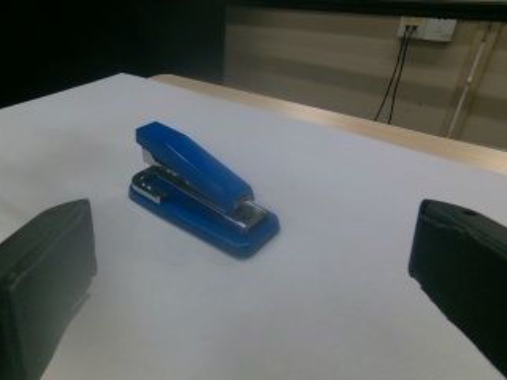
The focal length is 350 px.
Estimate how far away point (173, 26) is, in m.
1.097
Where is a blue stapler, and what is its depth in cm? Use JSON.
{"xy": [189, 189], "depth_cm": 27.1}
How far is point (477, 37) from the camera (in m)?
1.146
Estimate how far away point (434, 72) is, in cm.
125.9
